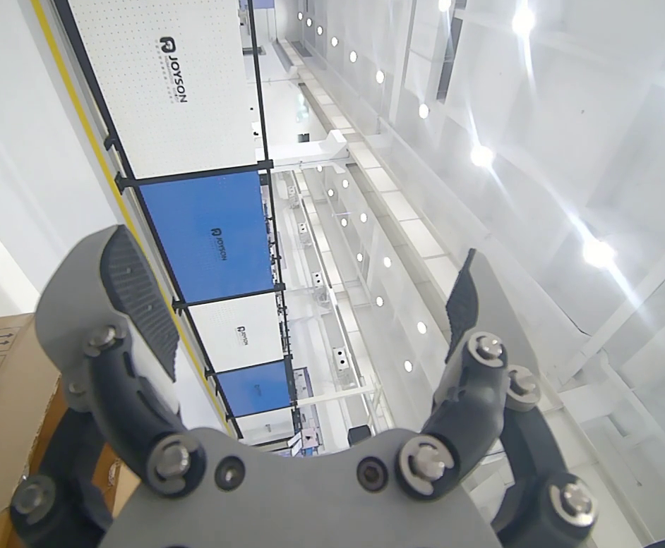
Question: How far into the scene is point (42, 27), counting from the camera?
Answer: 1503 millimeters

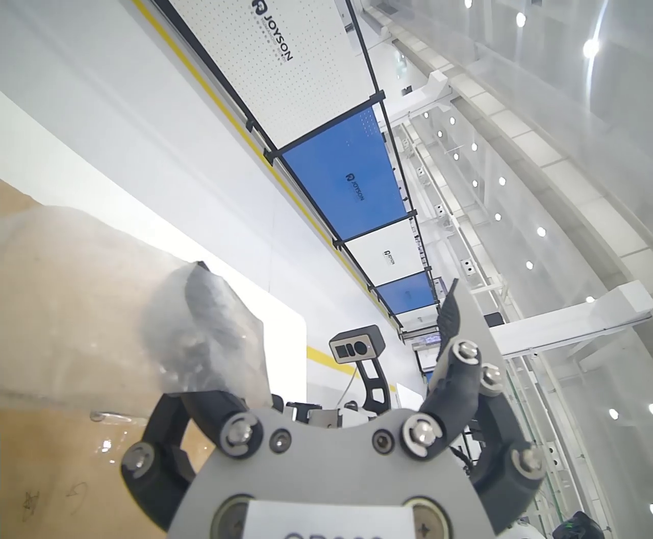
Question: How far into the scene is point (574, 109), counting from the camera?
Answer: 2996 millimeters

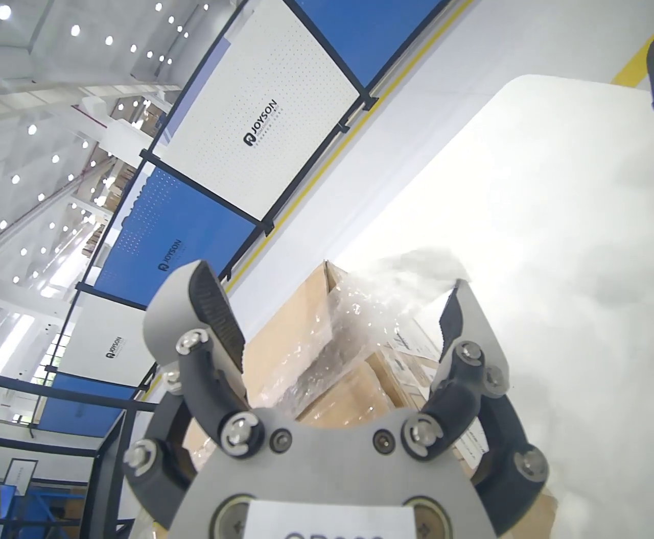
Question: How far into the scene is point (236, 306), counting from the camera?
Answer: 2281 millimeters

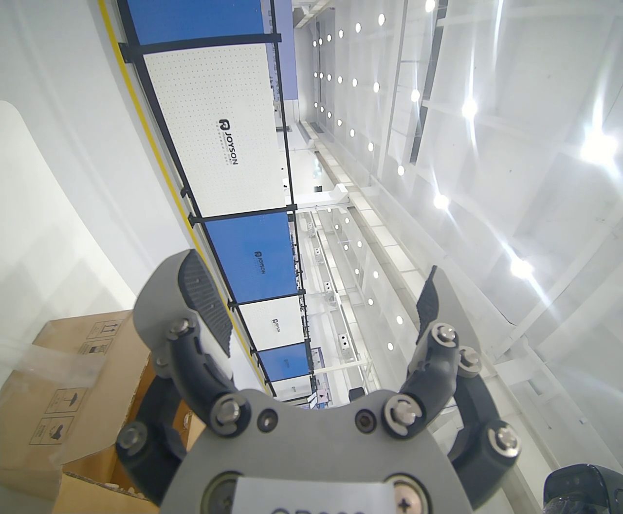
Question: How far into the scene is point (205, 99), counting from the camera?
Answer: 1957 millimeters

